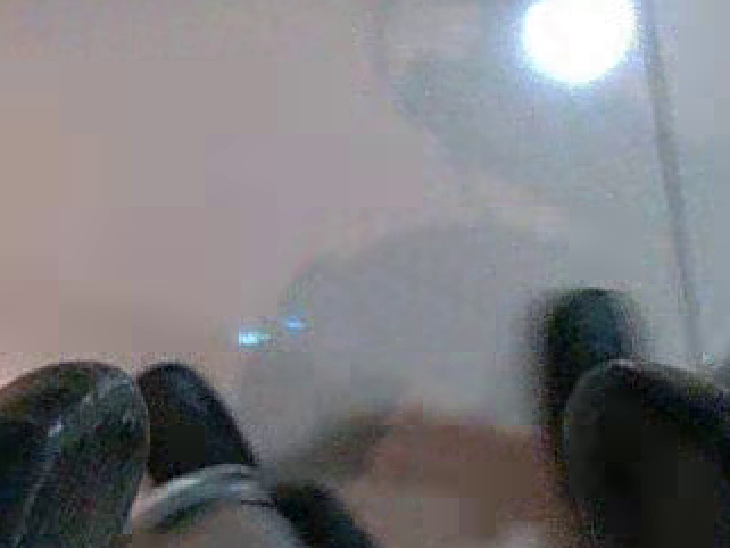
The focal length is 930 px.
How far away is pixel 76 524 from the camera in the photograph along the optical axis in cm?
7.8

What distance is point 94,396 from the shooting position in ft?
0.29

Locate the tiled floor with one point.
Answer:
(117,64)

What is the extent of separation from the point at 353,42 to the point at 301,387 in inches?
9.48

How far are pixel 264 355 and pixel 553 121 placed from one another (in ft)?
0.86

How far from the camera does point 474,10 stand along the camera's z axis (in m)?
0.66

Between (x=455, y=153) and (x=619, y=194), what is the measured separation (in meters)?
0.13

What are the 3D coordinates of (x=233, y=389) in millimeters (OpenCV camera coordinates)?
(-92, 81, 636)

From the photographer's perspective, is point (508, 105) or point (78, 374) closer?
point (78, 374)

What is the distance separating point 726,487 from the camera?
3.01 inches

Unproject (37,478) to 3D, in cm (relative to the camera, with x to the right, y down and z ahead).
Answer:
(-2.6, 1.6, 7.0)

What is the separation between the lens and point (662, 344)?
69.7 centimetres

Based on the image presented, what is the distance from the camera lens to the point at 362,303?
25.69 inches

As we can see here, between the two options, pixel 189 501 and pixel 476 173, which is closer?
pixel 189 501

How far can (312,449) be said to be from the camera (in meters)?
0.65

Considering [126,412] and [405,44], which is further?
[405,44]

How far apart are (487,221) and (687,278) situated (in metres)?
0.16

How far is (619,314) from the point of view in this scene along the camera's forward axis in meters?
0.67
